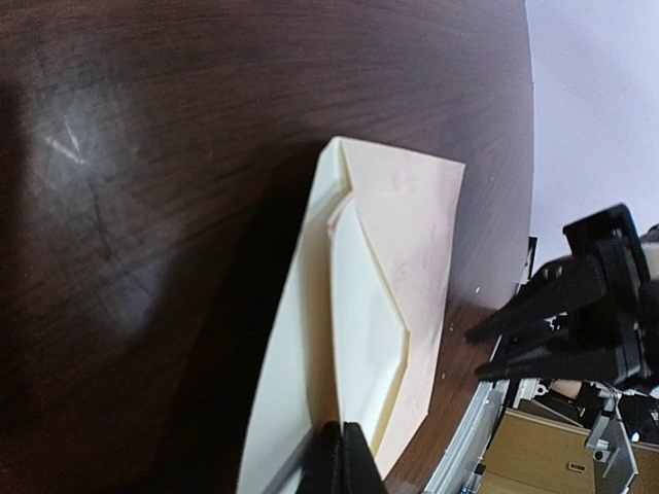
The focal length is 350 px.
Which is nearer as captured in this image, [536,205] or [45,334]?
[45,334]

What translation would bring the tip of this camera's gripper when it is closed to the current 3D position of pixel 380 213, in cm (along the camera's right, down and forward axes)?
(1.3, -6.8, 2.3)

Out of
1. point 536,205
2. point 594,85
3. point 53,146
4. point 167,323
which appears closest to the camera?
point 53,146

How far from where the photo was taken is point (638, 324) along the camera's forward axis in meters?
0.123

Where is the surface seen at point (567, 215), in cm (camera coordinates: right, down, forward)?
(43.4, -7.9, 55.5)

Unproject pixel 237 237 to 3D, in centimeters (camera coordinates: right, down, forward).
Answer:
(-2.1, -0.4, 7.1)

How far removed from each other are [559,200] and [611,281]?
1.713 feet

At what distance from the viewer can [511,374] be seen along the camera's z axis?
15.6 cm

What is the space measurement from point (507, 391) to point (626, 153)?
680 millimetres

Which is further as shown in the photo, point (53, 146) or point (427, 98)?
point (427, 98)

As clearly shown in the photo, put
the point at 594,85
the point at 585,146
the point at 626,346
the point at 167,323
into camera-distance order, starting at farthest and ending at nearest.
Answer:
the point at 585,146 → the point at 594,85 → the point at 626,346 → the point at 167,323

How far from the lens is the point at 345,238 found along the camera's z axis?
0.097m

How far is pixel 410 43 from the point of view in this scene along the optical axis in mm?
115

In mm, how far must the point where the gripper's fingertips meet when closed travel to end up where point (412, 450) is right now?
147

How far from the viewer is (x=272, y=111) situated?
0.236ft

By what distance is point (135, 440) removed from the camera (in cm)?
5.6

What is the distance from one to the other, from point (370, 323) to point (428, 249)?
54 millimetres

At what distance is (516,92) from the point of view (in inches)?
12.20

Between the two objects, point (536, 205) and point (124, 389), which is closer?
point (124, 389)

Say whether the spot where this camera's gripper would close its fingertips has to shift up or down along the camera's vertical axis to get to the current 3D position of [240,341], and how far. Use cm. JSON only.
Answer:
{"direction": "up", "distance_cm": 3.4}

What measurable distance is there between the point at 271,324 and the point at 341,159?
47 millimetres

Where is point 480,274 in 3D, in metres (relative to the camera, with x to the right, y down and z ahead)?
(0.112, 0.013, 0.257)

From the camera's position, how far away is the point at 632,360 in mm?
123

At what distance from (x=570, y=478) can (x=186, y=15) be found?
307.3cm

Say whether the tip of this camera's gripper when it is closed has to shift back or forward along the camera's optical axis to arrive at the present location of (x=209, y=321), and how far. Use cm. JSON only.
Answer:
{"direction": "back", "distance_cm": 2.5}

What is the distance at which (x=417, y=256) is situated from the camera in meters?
0.146

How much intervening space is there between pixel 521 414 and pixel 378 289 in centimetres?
310.0
